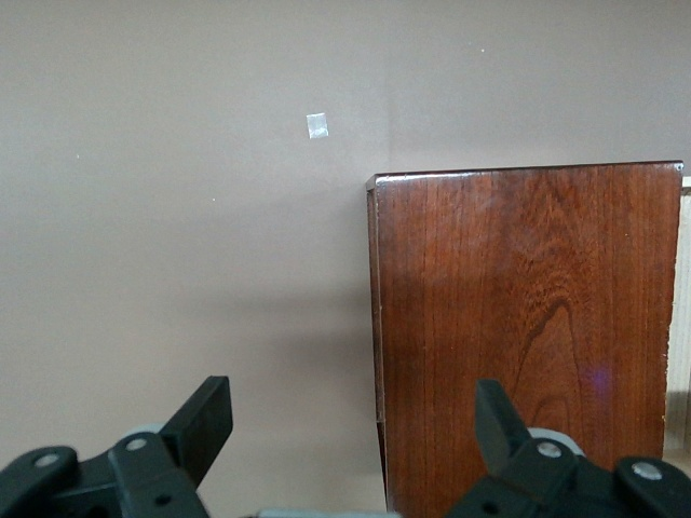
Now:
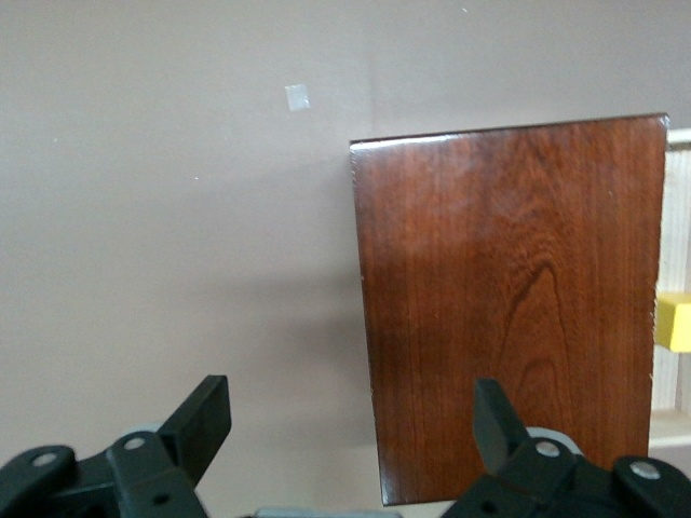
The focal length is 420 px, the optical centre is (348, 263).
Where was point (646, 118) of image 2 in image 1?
[661, 164]
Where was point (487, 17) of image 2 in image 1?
[504, 58]
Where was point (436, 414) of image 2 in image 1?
[448, 447]
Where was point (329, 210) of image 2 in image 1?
[343, 237]
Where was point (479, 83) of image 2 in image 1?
[495, 120]
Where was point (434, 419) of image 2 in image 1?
[446, 452]
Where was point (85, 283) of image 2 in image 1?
[96, 298]
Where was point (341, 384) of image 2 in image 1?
[347, 410]
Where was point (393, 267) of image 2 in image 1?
[412, 298]
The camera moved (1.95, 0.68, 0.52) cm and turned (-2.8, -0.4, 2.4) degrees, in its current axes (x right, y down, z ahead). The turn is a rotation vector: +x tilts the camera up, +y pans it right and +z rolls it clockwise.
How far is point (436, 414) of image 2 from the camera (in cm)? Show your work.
Match in image 1: (448, 447)
Lens distortion: small
Without the rotation = (448, 447) rotated by (2.8, 0.4, -2.4) degrees = (456, 419)
Disparity in x = 456 - 436 = 20 px
Pixels from centre = 456 - 348 = 108 px
Depth = (focal length * move right - pixels from centre * move ahead) / disparity = (420 * 1.95 - 108 * 0.52) / 20 = (819 - 56.16) / 20 = 762.84 / 20 = 38.1 cm
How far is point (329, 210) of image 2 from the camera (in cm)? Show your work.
Match in image 1: (343, 237)
Lens distortion: small
Without the rotation = (343, 237) rotated by (2.8, 0.4, -2.4) degrees = (344, 216)
Disparity in x = 344 - 329 = 15 px
Pixels from centre = 344 - 348 = -4 px
Depth = (focal length * move right - pixels from centre * move ahead) / disparity = (420 * 1.95 - (-4) * 0.52) / 15 = (819 - (-2.08)) / 15 = 821.08 / 15 = 54.7 cm
